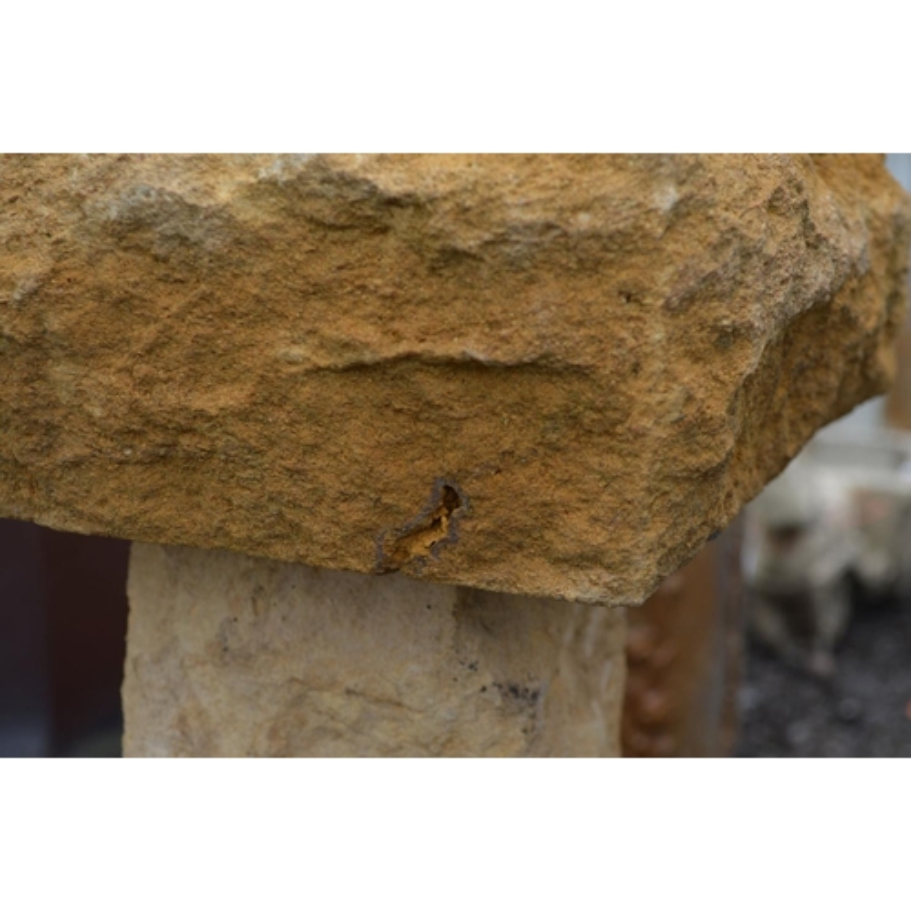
pixel (724, 430) vs the sandy textured rock @ (358, 665) closest:
pixel (724, 430)
nearest to cam (pixel (199, 563)|pixel (194, 263)):
pixel (194, 263)
depth reading for pixel (250, 532):
68.0 centimetres
Distance (the sandy textured rock @ (358, 665), pixel (724, 430)):
20.2 centimetres
pixel (250, 532) to pixel (194, 263) dist:
10.0 centimetres
